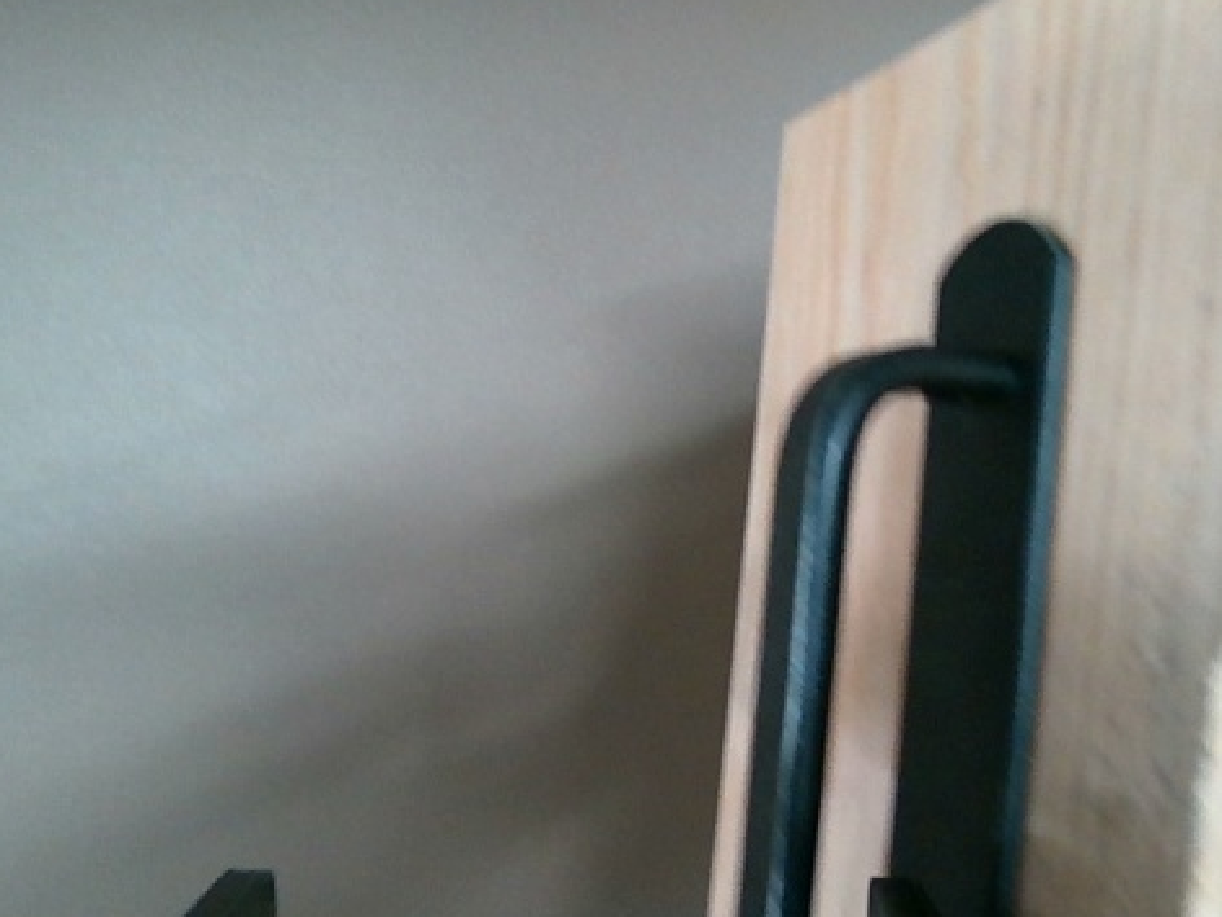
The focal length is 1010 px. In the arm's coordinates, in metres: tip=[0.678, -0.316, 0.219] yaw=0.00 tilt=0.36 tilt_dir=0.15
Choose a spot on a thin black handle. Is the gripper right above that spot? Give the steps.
Thin black handle: pixel (801, 739)
Going straight down, the gripper lands at: (397, 601)
Gap right in the image ≈ 0.023 m
Gap up in the image ≈ 0.026 m (measured in the arm's xy plane; from this camera angle, the point appears below the landing spot)
Image right, in the arm's axes = (cos(yaw), sin(yaw)) = (cos(0.00), sin(0.00)) = (1.000, 0.000)
Image up, in the arm's axes = (-sin(yaw), cos(yaw)) = (0.000, 1.000)
Move = gap right * image right + gap up * image up = 0.023 * (1.000, 0.000) + 0.026 * (0.000, 1.000) = (0.023, 0.026) m
New position = tip + move = (0.678, -0.316) + (0.023, 0.026) = (0.701, -0.290) m
Distance to move = sqrt(0.023^2 + 0.026^2) = 0.035 m
Lined up (within 0.02 m)? 0.035 >= 0.02, so no
